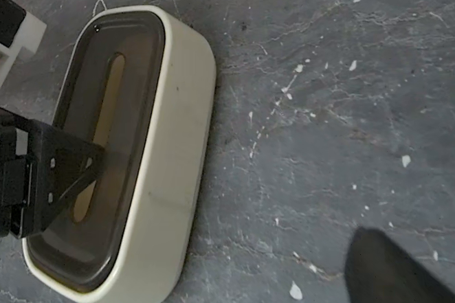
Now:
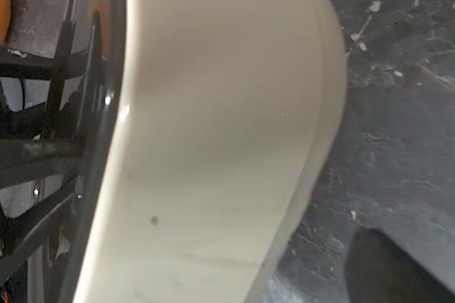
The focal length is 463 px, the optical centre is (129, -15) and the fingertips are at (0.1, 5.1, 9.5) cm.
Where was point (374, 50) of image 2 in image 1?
[297, 99]
